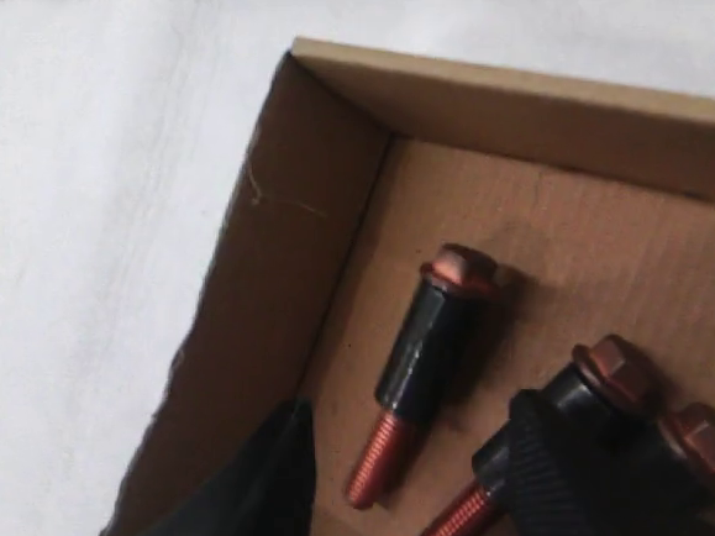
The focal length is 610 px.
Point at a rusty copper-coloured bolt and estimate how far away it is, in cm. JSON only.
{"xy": [455, 293], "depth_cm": 14.7}
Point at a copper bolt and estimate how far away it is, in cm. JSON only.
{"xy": [471, 514], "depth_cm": 13.9}
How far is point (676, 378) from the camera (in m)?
0.14
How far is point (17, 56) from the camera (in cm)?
31.9
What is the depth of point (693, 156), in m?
0.11
